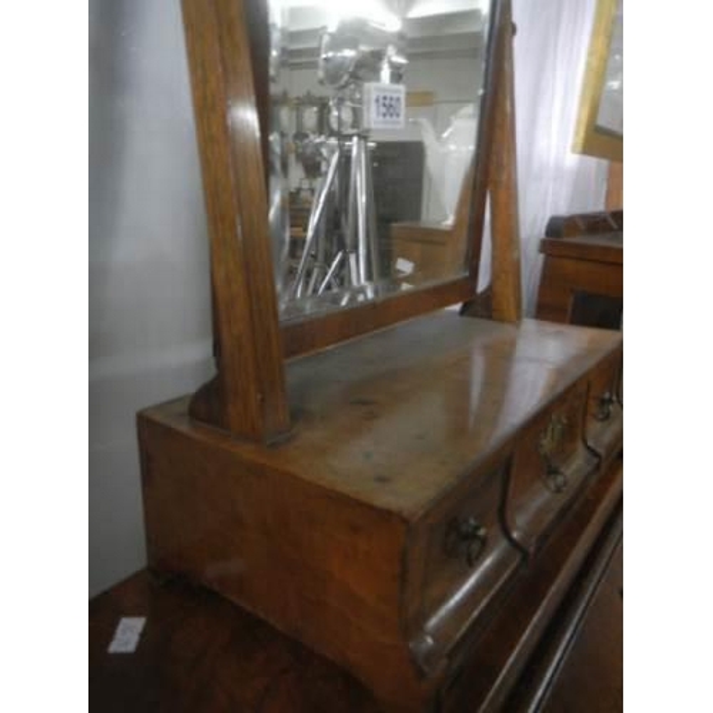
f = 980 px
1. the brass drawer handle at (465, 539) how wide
around 2.6 cm
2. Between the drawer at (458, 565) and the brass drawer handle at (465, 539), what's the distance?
around 2.1 cm
